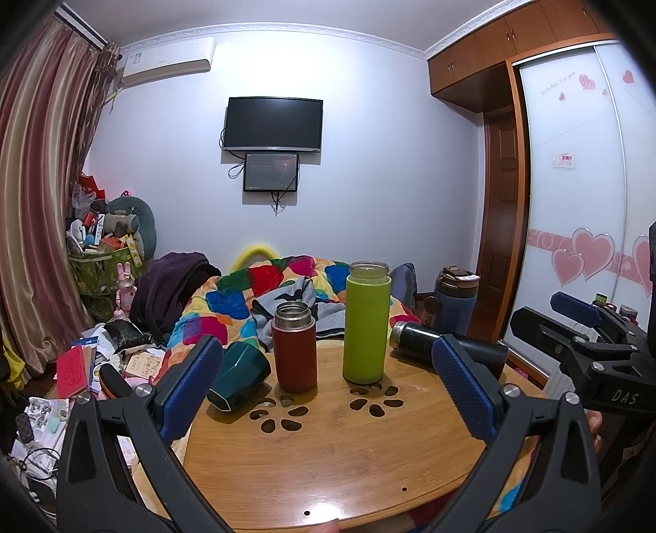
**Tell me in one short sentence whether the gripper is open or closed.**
The gripper is open.

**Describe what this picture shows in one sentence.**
A gripper is held over a wooden table with bottles and a cup on it, in a cluttered bedroom with a colourful quilt, wall-mounted screens and a wardrobe decorated with pink hearts.

**How far does the camera sit from the wall television at (272, 123) (millimetres)?**
1667 mm.

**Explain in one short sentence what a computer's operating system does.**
An operating system manages a computer's hardware and lets other programs run on it.

**How far away does the black flask at (420, 340) sit from the point where this was shot (millimetres)?**
392 mm.

**Does the dark green cup at (240, 379) appear closer to the camera than the spot at pixel (321, 394) in this picture?**
Yes.

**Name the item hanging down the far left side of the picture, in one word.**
Curtain

